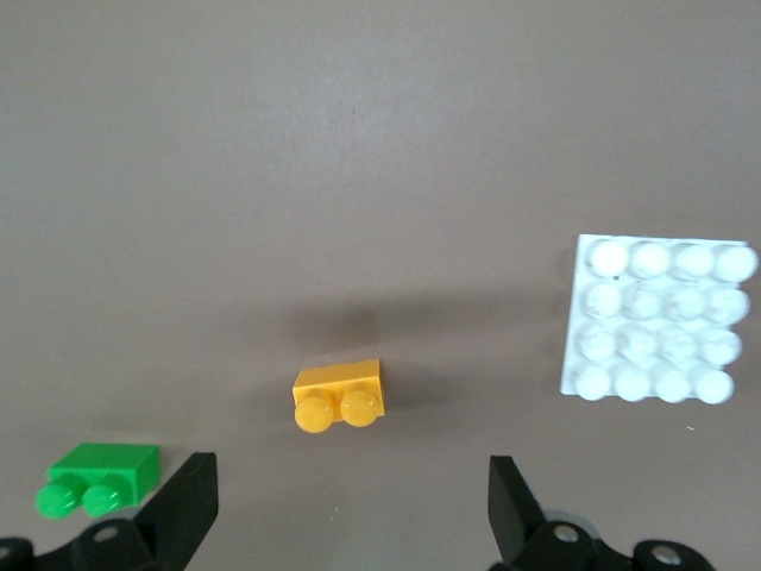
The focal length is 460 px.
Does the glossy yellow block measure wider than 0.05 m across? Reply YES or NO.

YES

